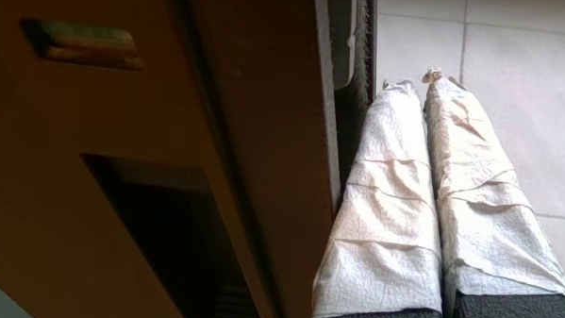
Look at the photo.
Q1. How far is the surface at (x=561, y=88) from where the picture was taken in m? Reply in plain English.
A1. Somewhere near 1.48 meters.

Q2. How far is the surface at (x=502, y=75) from where the picture was taken in m? Reply in plain English.
A2. Somewhere near 1.52 meters.

Q3. How far is the surface at (x=547, y=79) from where the picture was taken in m? Reply in plain English.
A3. Somewhere near 1.50 meters.

